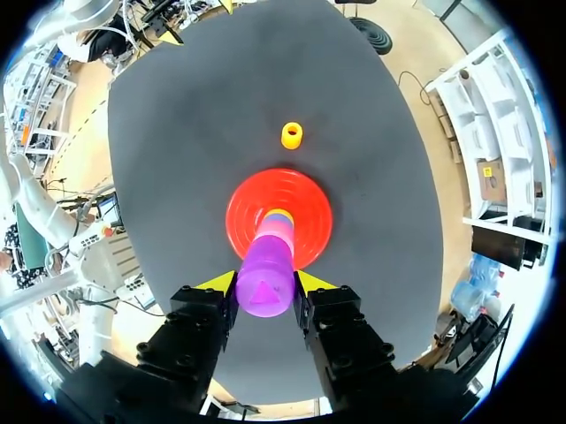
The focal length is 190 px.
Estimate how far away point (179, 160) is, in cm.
31.3
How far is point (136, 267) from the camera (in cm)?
51.7
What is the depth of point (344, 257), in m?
0.303
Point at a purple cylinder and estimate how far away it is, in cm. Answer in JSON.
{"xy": [266, 278], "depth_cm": 12.1}
